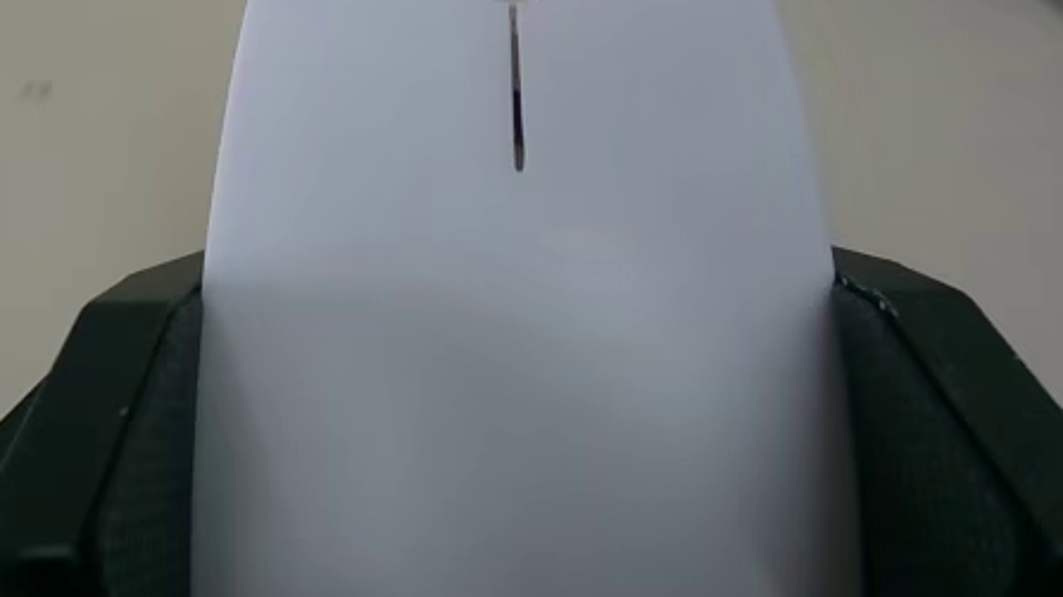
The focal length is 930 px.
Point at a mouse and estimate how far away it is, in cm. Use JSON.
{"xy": [524, 507], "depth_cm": 7.3}
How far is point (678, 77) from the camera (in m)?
0.09
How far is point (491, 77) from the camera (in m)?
0.09
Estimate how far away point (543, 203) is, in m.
0.08
